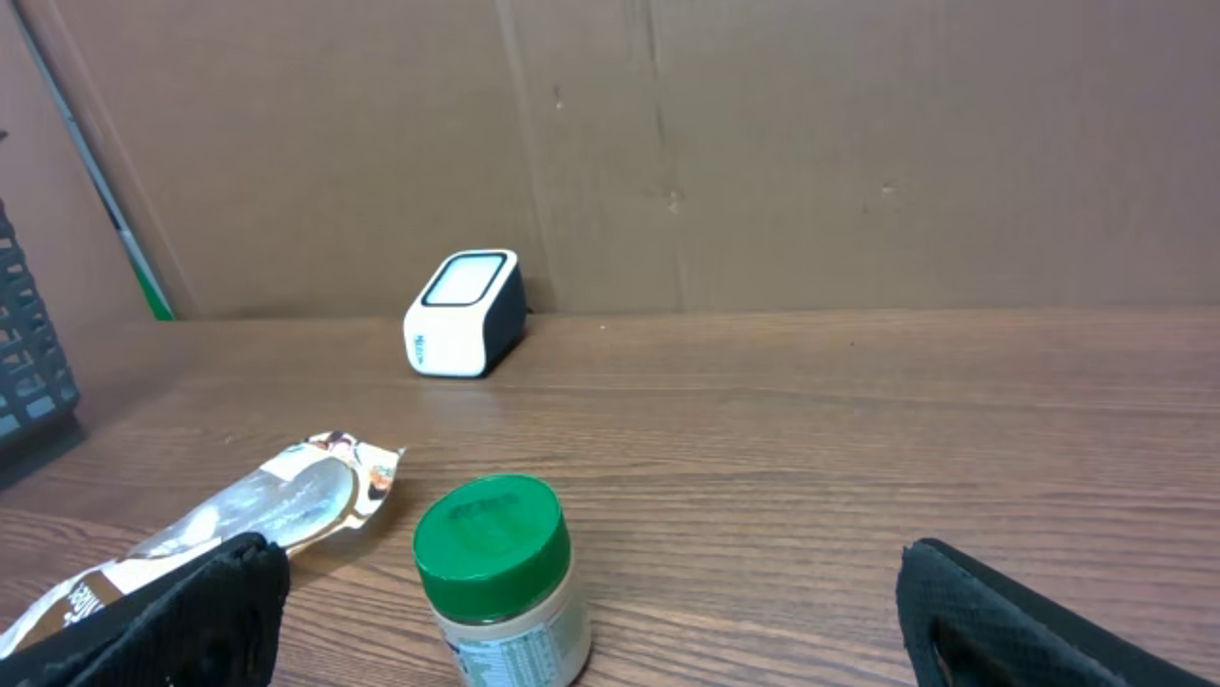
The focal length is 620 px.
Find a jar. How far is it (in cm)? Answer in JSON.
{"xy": [492, 544], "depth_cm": 25.5}
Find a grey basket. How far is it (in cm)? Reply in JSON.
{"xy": [40, 394], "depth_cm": 54.9}
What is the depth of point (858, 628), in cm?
28.5
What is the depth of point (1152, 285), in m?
0.50
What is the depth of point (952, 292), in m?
0.56
